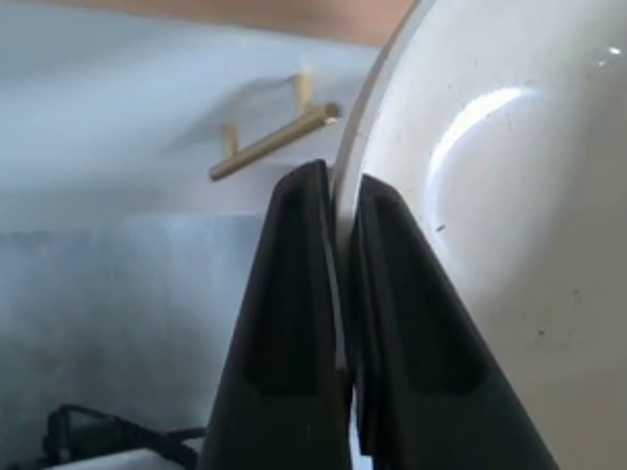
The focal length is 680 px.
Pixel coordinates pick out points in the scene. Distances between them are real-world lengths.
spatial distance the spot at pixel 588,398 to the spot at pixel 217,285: 90.6 centimetres
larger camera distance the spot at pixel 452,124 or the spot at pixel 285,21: The spot at pixel 285,21
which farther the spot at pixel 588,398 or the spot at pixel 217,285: The spot at pixel 217,285
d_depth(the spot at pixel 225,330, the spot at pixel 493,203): 88.9 centimetres
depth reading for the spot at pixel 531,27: 15.0 centimetres
